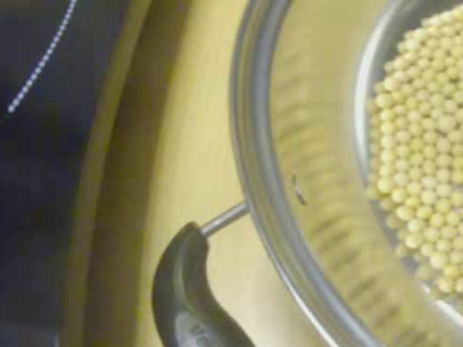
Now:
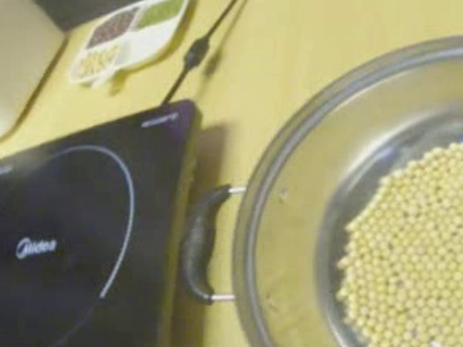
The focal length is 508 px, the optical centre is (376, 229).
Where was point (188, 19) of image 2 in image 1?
out of view
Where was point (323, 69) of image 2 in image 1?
out of view
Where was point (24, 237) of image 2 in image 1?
out of view
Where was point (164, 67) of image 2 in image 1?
out of view
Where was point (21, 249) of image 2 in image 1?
out of view
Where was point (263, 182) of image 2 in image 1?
out of view
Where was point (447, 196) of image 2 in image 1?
out of view
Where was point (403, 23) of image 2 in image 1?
out of view
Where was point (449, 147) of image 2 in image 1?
out of view
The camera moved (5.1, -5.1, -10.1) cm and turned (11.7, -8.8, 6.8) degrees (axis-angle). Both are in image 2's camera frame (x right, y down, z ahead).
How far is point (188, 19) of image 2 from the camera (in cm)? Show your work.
Same point in image 1: out of view, so can't triangulate
Estimated depth: about 55.2 cm
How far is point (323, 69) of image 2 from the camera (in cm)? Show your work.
Same point in image 1: out of view, so can't triangulate
Estimated depth: about 44.1 cm
